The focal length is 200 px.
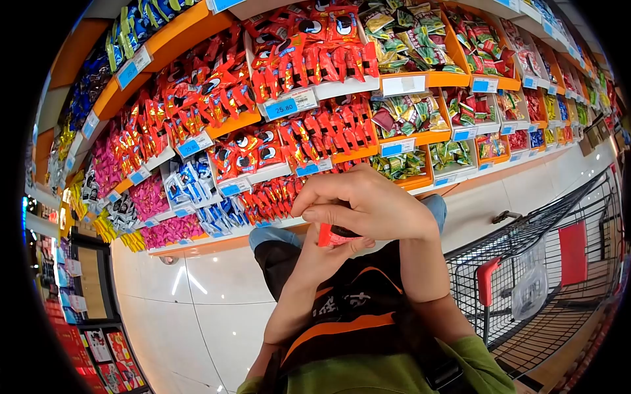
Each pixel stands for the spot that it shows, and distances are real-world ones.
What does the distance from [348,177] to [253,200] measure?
20.15 inches

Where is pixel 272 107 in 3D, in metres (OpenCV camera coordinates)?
(-0.102, -0.155, 0.318)

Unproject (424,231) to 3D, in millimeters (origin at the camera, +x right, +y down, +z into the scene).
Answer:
(92, 35, 182)

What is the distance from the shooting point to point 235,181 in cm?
47.7

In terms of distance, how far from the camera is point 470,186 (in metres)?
1.190

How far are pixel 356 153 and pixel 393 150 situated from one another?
0.101 meters

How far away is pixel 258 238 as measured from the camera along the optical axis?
2.137 ft

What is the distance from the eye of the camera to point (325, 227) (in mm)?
219

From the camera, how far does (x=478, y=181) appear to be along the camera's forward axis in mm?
1183

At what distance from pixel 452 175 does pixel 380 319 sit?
597 mm

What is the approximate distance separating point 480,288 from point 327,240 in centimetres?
32.6

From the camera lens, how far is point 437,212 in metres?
0.574

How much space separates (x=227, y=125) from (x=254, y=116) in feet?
0.201

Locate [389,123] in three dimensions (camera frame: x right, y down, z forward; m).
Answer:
(0.144, -0.178, 0.458)

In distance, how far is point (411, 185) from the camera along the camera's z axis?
2.201 ft

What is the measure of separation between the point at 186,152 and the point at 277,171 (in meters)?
0.228

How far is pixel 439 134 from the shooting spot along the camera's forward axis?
0.458m

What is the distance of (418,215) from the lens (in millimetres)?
180
